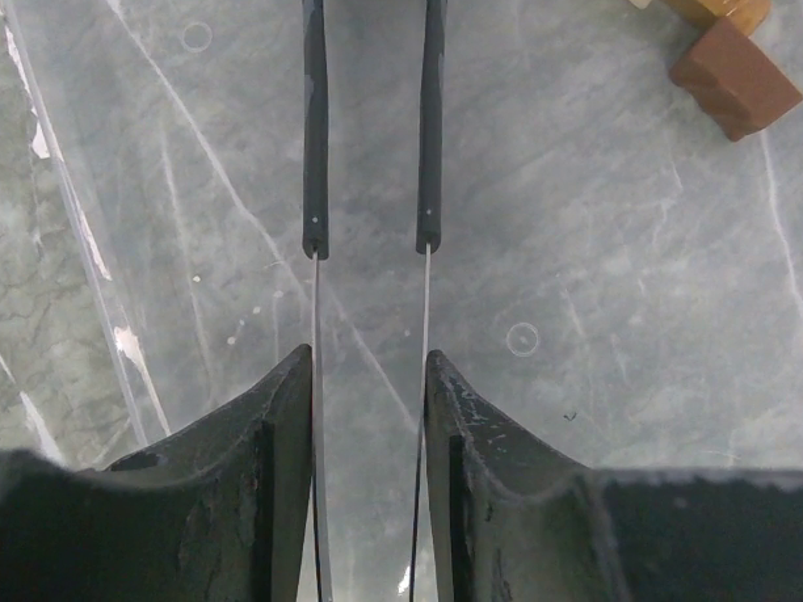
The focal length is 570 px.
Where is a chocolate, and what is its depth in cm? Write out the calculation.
Location: (743, 91)
Edges: (696, 44), (772, 121)
Apparent size = sqrt((772 - 696)^2 + (121 - 44)^2) = 108 px
Actual size ≈ 3.3 cm
Depth = focal length * actual size / apparent size = 570 * 3.3 / 108 = 17.4 cm
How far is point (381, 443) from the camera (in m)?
0.187
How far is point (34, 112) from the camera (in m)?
0.191
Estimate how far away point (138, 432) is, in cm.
18.8
